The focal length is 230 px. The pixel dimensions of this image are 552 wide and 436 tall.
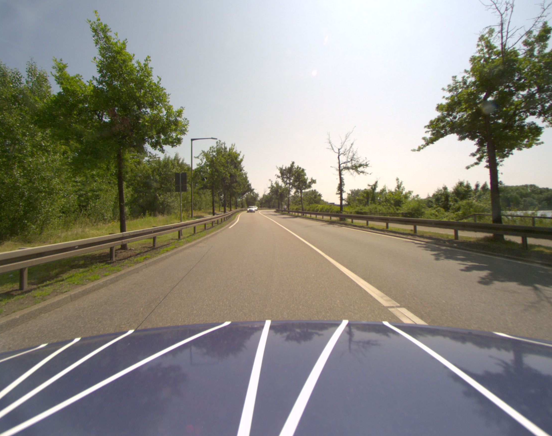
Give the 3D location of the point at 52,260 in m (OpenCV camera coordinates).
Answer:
(-4.07, 0.78, 4.07)

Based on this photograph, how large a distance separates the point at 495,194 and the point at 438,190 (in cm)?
1254

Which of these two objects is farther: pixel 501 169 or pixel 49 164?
pixel 49 164

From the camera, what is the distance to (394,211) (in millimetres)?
19040

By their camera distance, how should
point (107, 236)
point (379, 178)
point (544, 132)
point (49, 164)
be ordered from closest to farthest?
point (544, 132), point (49, 164), point (107, 236), point (379, 178)

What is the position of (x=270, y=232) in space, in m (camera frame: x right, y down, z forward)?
(-0.36, 0.85, 14.00)

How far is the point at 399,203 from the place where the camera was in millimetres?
20128

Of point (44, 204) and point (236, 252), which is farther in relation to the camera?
point (44, 204)

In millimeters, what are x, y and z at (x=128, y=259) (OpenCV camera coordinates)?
(-4342, 1217, 6608)

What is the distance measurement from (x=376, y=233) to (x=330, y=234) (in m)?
2.34

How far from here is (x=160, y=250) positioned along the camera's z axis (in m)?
7.99

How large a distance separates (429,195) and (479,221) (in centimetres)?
729

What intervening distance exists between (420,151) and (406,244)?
4.52m

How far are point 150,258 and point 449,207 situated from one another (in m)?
20.7

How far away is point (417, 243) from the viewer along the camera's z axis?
9317 mm

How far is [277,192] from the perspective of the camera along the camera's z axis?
215ft

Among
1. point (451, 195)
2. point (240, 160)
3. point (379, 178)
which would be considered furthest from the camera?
point (240, 160)

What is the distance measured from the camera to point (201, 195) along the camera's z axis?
53.6 m

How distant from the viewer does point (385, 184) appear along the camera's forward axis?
23354mm

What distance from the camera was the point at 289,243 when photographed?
9.88 meters

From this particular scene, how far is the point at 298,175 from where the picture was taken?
31015 millimetres

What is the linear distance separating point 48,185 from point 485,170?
17137 millimetres

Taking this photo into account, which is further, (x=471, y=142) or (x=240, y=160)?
(x=240, y=160)
